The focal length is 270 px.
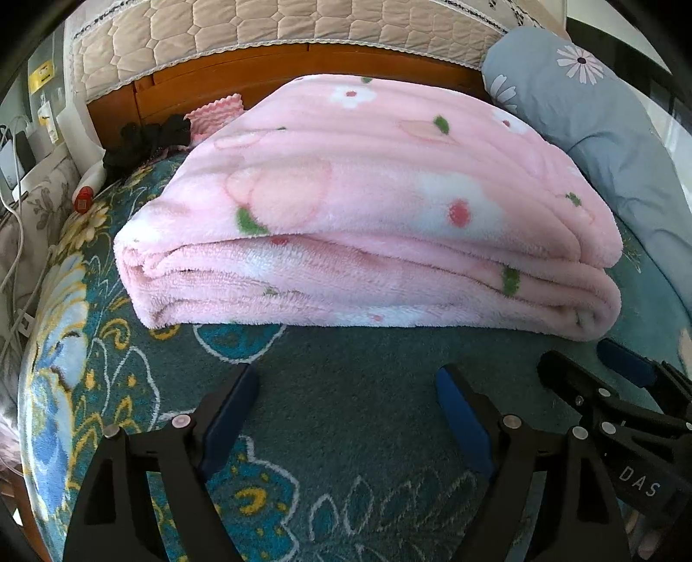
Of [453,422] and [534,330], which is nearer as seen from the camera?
[453,422]

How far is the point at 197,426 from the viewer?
0.065 meters

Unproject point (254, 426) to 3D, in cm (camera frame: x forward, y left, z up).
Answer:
(9.0, 3.4, -5.0)

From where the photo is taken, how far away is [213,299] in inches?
4.40

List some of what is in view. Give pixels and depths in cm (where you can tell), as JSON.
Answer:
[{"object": "grey-blue daisy pillow", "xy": [605, 116]}, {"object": "wooden headboard", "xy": [268, 73], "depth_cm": 29.7}, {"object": "pink fleece blanket", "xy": [367, 225], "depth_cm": 9.1}, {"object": "teal floral bedspread", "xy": [346, 388], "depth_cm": 10.1}]

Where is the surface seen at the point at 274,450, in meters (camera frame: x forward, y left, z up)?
(0.084, 0.025, -0.056)

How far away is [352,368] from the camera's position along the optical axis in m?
0.107

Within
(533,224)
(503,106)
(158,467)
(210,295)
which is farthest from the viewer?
(503,106)

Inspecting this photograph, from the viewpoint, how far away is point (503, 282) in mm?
103

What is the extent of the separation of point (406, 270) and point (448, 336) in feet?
0.132

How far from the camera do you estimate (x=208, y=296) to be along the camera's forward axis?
11.0 centimetres

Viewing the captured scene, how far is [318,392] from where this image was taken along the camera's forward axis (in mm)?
100

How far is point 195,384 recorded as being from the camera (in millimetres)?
98

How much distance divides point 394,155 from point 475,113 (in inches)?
4.55

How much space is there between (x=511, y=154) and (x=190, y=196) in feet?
0.608

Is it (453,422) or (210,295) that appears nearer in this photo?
(453,422)

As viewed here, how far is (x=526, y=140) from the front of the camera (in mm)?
138

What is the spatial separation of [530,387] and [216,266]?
153mm
